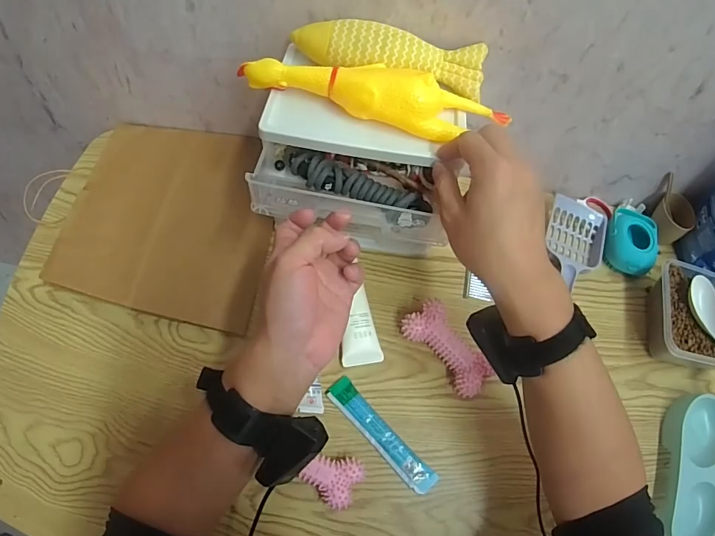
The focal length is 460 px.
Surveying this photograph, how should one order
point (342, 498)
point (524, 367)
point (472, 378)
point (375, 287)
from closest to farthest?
point (524, 367) → point (342, 498) → point (472, 378) → point (375, 287)

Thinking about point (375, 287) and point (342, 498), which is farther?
point (375, 287)

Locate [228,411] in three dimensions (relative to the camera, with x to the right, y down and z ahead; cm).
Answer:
(-10.0, 11.4, 33.5)

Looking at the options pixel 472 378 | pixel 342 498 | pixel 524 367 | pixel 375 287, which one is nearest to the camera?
pixel 524 367

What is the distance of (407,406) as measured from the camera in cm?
47.6

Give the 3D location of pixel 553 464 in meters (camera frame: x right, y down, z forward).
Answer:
(0.162, 0.163, 0.326)

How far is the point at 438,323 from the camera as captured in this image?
1.601 ft

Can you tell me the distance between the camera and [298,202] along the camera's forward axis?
0.406m

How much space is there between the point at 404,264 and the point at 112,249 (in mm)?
362

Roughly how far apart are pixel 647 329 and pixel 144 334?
635 millimetres

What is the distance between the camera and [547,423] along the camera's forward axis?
326mm

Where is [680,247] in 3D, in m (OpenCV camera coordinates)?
(0.501, -0.023, 0.573)

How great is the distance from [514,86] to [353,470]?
1.474 ft

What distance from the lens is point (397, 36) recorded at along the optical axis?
1.310 feet

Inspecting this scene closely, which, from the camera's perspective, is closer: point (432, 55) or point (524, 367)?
point (524, 367)

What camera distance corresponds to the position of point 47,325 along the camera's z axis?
1.573ft

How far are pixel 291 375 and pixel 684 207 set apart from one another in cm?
60.2

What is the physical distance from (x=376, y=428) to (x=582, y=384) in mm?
226

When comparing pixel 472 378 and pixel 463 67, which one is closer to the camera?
pixel 463 67

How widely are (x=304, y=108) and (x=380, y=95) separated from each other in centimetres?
7.8

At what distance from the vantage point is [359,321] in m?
0.497

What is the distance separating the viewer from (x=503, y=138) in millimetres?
348

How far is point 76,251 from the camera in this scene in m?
0.489
